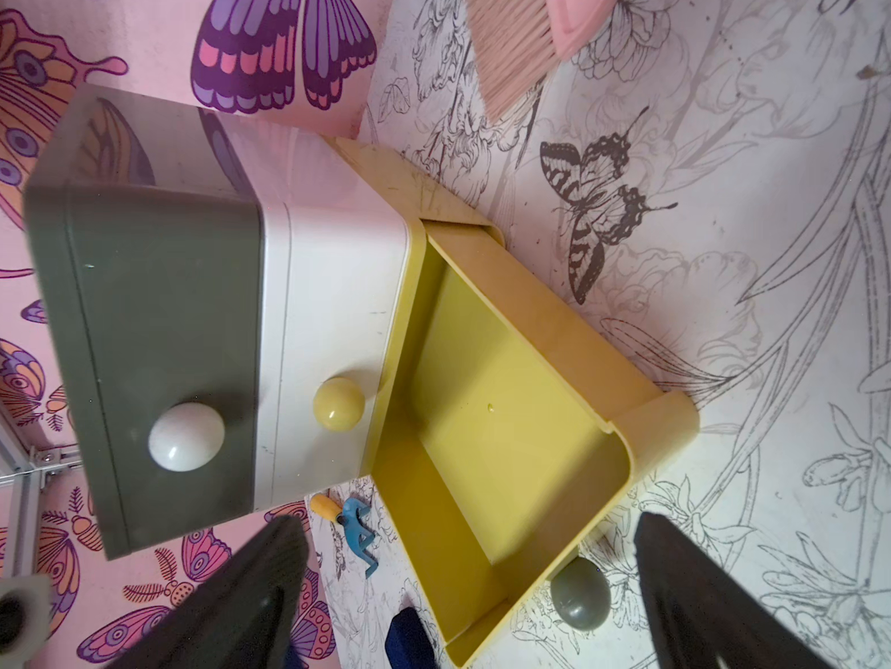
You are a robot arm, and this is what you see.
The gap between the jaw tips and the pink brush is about 9.6 in.
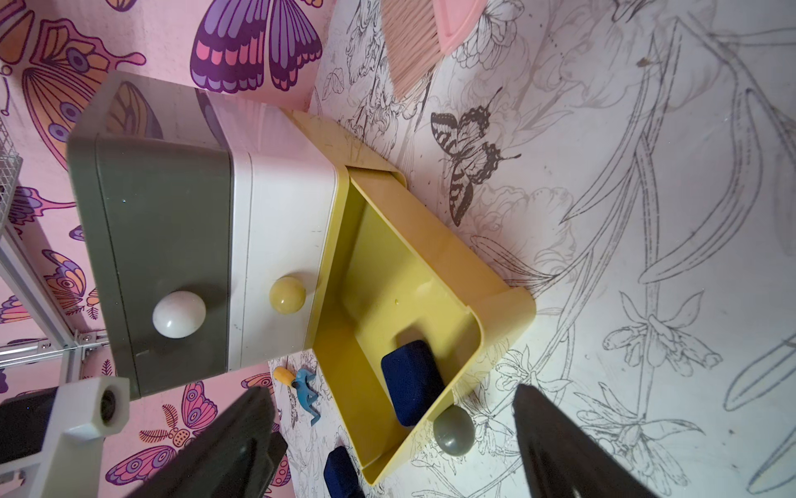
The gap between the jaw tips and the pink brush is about 9.9 in.
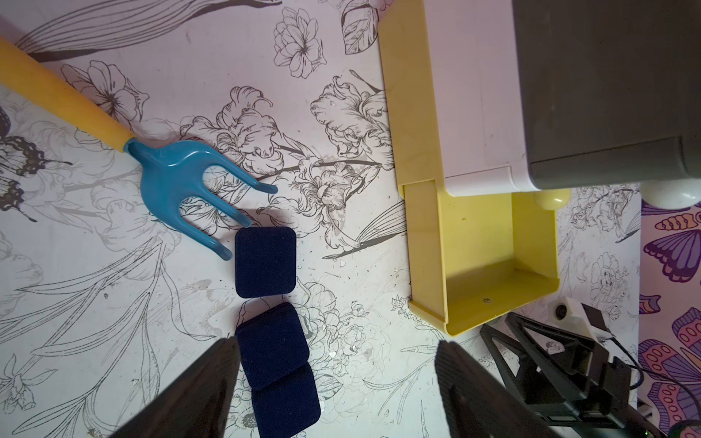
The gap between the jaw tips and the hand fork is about 7.8 in.
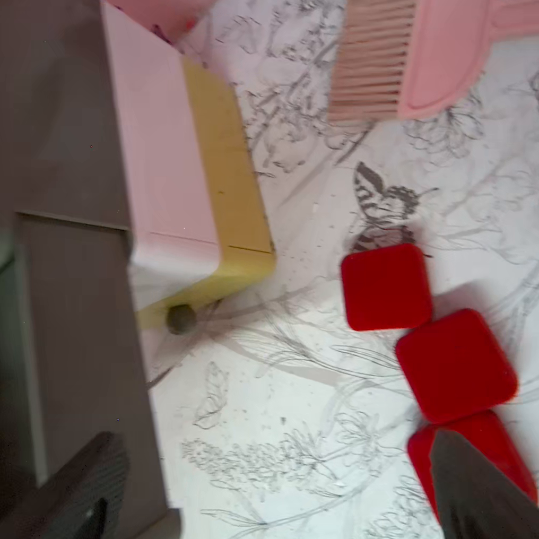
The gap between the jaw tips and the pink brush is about 11.4 in.
